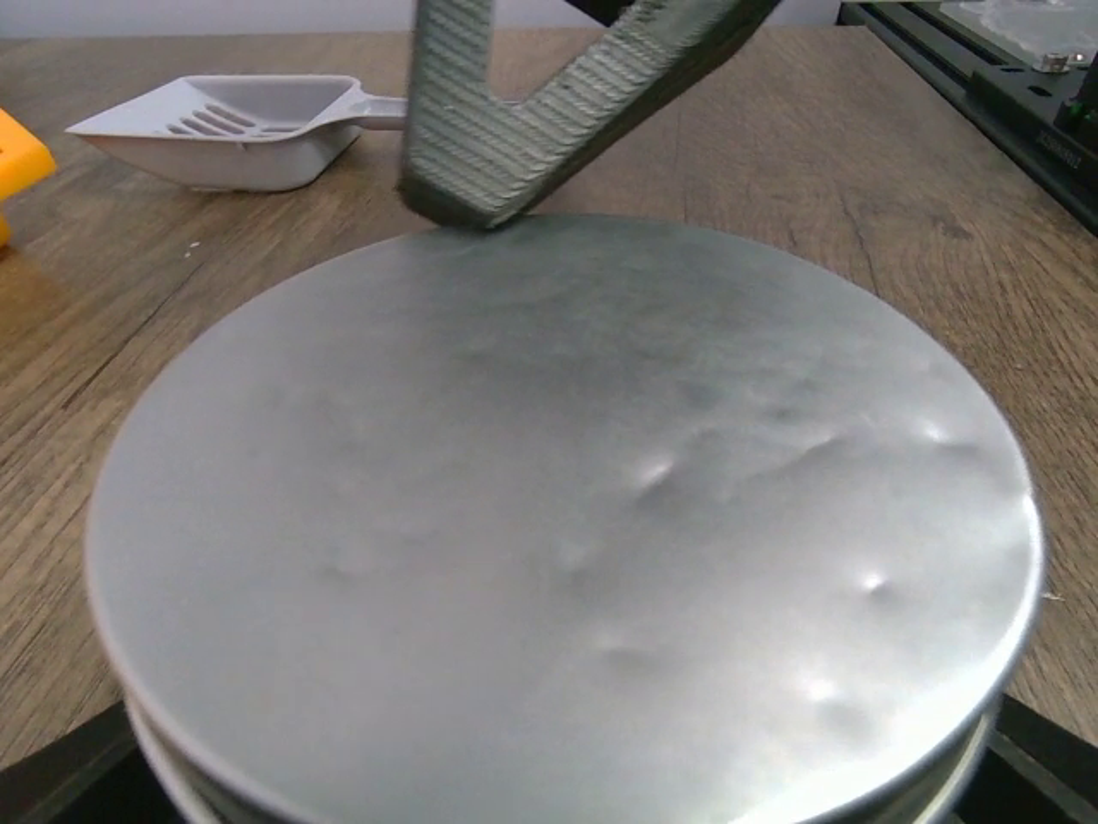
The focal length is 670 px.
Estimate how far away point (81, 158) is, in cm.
31.3
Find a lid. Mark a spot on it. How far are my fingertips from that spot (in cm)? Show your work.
Where the fingertips would meet: pixel (560, 662), depth ~ 9.5 cm
Lid: pixel (567, 533), depth ~ 5.5 cm
Forward = object depth - fingertip depth = 5.5 - 9.5 = -4.0 cm
Right of the fingertips ~ 0.0 cm
Down from the fingertips ~ -2.5 cm
Total distance = sqrt(forward**2 + right**2 + down**2) = sqrt((-4.0)**2 + 0.0**2 + (-2.5)**2) = 4.7 cm
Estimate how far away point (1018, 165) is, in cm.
26.8
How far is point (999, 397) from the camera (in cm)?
16.2
